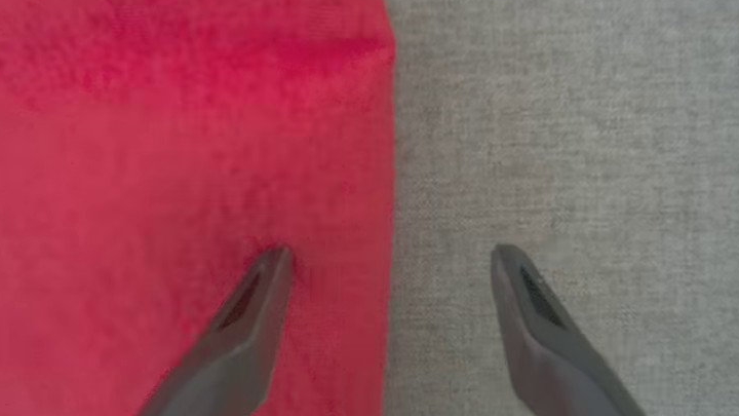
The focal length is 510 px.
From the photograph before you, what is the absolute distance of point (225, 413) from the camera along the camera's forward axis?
2.96 inches

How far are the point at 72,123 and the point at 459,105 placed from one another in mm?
85

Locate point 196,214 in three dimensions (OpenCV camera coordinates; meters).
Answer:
(-0.038, 0.002, 0.115)

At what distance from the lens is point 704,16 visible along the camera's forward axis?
0.349 feet

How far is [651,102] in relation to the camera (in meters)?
0.109

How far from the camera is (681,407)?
4.39 inches

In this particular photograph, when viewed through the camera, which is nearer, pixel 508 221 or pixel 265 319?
pixel 265 319

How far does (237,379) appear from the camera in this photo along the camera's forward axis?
8.0cm

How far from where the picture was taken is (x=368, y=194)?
0.382ft

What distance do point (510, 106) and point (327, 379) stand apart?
3.04 inches

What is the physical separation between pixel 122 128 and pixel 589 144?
10.3cm

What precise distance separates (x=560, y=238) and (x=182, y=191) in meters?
0.086

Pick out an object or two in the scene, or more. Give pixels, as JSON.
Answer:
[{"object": "red folded garment", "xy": [57, 201]}]

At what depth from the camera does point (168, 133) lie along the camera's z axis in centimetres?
11.4

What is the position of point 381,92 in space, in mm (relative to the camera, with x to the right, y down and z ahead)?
(3, -25, 112)

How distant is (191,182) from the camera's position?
11.4cm
